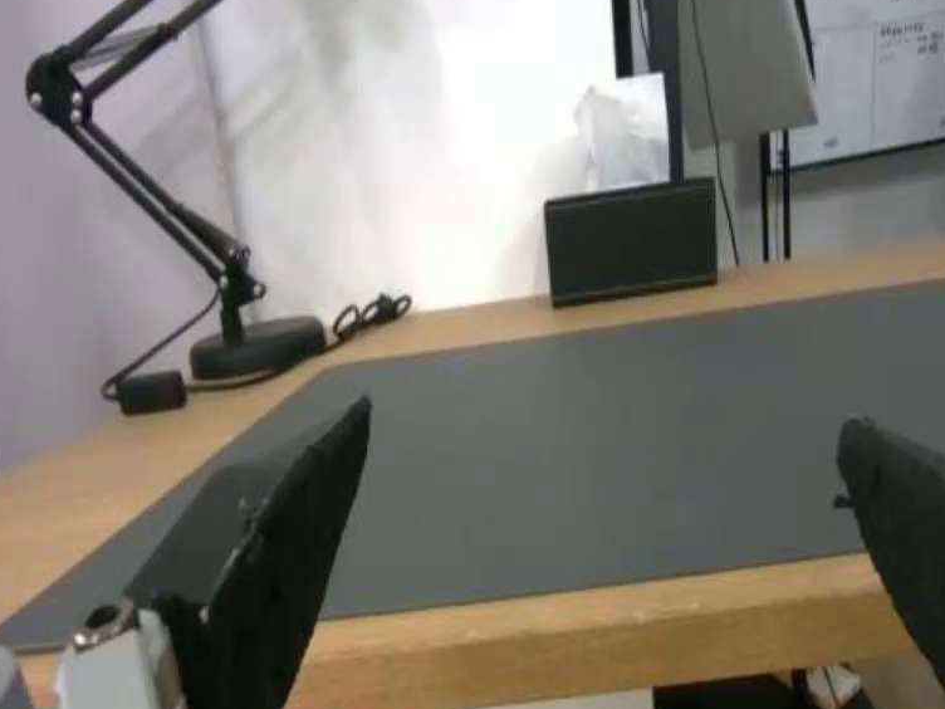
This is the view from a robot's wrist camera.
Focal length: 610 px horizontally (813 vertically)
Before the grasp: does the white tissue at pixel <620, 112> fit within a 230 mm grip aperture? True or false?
True.
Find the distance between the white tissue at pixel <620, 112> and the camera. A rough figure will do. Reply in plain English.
The white tissue at pixel <620, 112> has a depth from the camera of 29 in.
